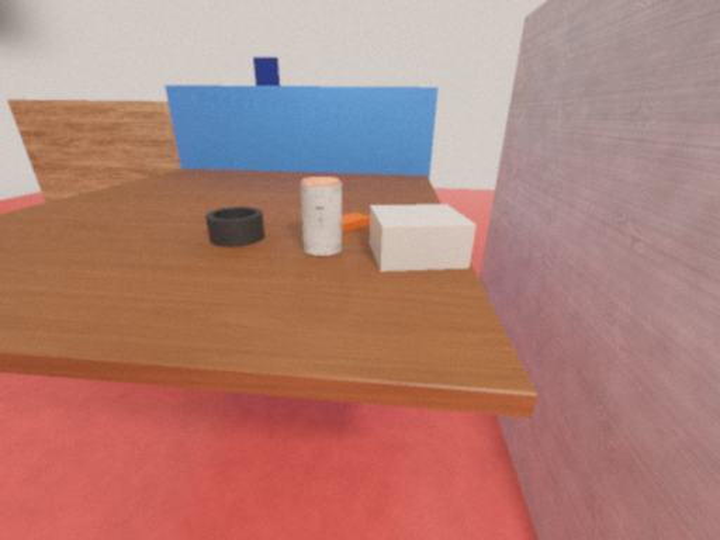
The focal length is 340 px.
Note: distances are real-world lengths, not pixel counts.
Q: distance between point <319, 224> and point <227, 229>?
6.9 inches
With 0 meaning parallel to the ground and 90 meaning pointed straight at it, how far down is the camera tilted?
24°
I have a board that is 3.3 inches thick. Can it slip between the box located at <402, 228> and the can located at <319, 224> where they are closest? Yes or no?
No
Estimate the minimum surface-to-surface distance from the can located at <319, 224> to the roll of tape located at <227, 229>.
3.8 inches
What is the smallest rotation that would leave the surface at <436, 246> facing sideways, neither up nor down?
0°
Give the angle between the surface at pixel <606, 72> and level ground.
90°
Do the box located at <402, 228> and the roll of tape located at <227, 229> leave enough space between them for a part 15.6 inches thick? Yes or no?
No
